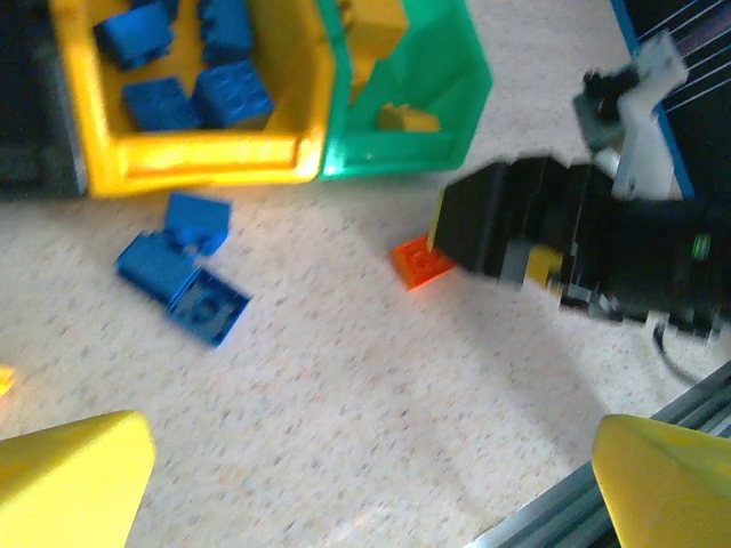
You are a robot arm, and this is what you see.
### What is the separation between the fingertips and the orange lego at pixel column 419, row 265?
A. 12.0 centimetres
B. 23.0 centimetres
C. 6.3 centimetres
B.

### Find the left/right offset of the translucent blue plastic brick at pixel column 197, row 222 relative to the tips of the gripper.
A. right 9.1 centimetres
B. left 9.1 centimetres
B.

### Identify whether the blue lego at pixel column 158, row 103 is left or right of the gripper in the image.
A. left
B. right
A.

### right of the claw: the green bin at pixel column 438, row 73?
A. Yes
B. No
A.

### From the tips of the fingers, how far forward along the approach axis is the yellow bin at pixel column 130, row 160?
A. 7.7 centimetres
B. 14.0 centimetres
B.

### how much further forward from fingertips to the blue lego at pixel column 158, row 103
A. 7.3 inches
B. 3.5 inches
A.

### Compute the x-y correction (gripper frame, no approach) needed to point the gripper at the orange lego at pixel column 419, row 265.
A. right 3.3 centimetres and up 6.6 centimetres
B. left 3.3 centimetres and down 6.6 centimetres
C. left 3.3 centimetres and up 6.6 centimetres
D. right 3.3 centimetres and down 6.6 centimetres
D.

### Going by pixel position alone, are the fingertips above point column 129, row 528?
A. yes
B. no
A.

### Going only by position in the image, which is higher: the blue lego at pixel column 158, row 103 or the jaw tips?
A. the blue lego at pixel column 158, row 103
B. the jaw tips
A.

